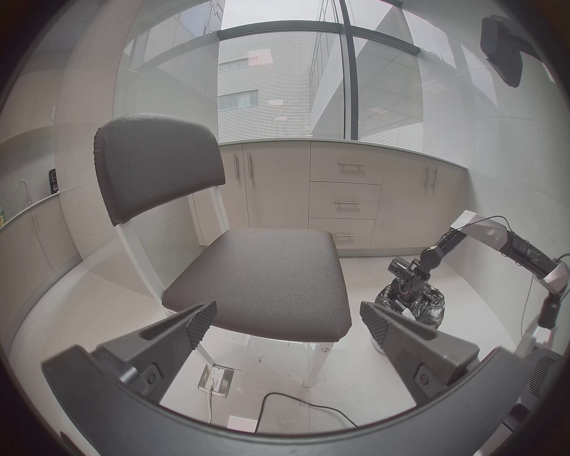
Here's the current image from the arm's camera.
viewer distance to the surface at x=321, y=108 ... 1095 mm.
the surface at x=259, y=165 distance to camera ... 819 mm.
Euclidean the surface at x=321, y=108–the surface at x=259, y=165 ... 852 mm.
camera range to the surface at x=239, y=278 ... 309 mm.
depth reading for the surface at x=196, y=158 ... 354 mm.
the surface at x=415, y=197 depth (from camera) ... 831 mm.
